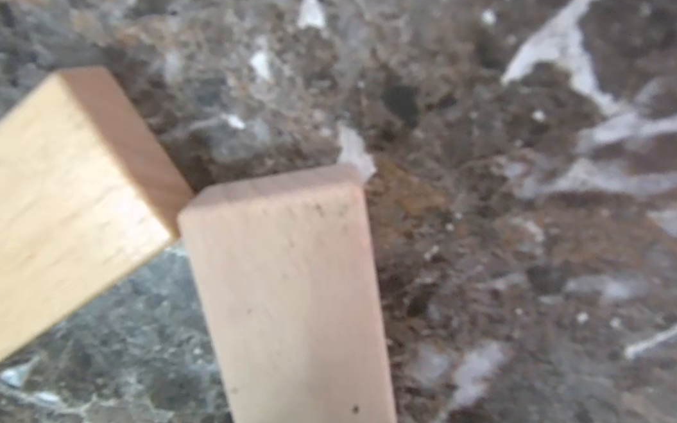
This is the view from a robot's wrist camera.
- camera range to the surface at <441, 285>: 3in.
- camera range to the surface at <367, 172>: 3in.
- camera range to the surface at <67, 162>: 3in.
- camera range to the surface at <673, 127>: 3in.
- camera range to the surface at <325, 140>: 3in.
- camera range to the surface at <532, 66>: 3in.
